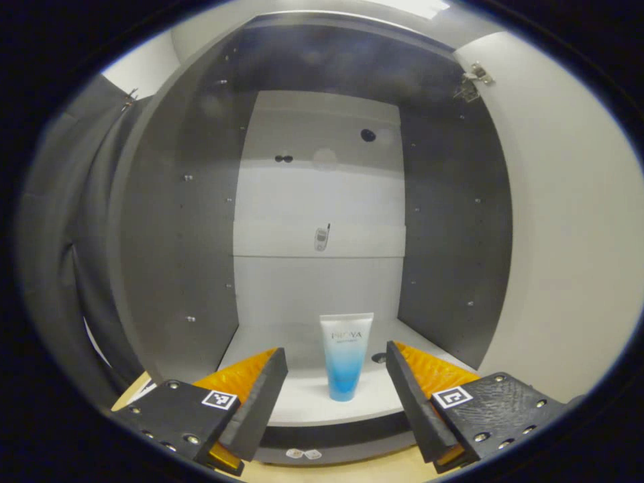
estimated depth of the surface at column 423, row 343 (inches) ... 13.1
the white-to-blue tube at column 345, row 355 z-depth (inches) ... 7.3
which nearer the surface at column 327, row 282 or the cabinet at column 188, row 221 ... cabinet at column 188, row 221
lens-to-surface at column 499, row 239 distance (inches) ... 8.0
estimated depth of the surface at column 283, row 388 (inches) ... 8.6
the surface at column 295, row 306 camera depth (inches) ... 17.1
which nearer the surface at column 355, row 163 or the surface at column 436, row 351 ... surface at column 436, row 351
